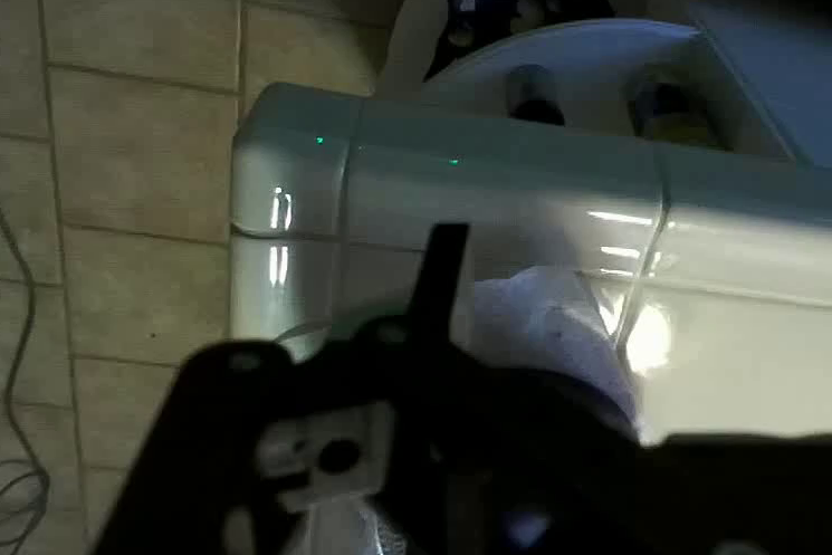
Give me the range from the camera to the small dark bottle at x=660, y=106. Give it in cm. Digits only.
64.6
